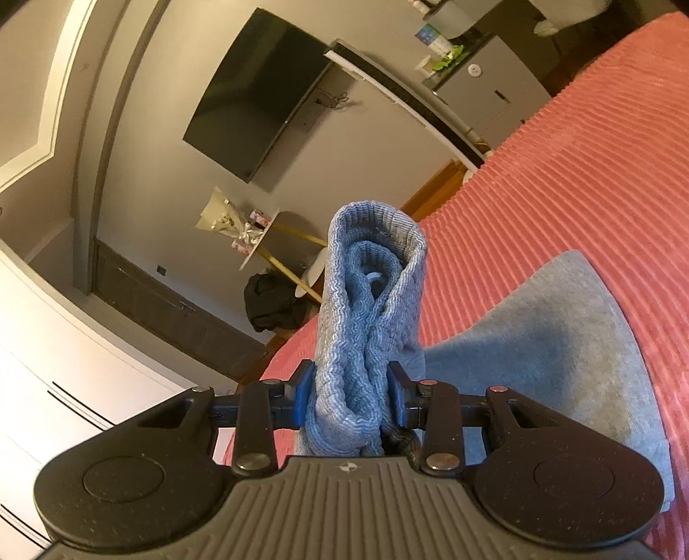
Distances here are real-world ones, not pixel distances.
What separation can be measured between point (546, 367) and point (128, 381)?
8.454ft

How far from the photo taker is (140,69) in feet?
4.649

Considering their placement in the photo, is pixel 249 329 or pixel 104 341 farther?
pixel 249 329

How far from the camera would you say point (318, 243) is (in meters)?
2.186

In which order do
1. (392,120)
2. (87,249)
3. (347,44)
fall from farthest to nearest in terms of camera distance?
(87,249) → (392,120) → (347,44)

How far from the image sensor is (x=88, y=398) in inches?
69.16

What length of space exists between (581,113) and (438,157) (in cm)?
155.3

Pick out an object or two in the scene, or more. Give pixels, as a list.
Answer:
- bunched ribbed waistband (370, 302)

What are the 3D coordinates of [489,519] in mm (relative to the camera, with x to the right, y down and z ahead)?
(24, 39, 42)

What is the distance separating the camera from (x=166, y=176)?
2022mm

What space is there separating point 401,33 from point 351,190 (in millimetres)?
1056

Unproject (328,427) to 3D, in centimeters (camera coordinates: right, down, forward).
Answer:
(-0.8, 4.5, 10.2)

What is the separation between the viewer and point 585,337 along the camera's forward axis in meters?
0.217

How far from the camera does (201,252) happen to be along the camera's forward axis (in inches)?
98.99

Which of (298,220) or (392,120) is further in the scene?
(298,220)

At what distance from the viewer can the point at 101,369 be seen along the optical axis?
183.2 cm

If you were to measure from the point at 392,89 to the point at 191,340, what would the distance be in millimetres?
3331

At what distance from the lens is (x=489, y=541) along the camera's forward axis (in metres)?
0.037
